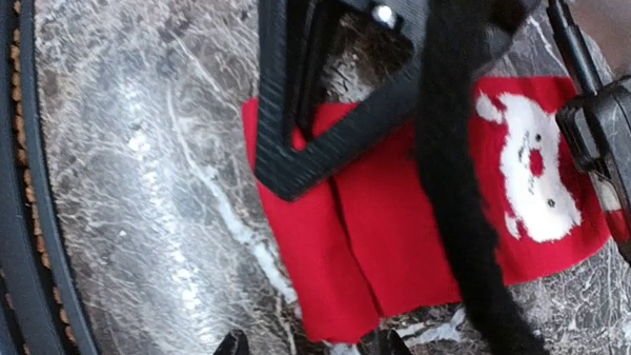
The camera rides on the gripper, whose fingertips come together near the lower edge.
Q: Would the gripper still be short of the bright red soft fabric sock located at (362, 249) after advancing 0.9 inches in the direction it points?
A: Yes.
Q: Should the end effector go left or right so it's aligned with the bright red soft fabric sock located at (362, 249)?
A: Right.
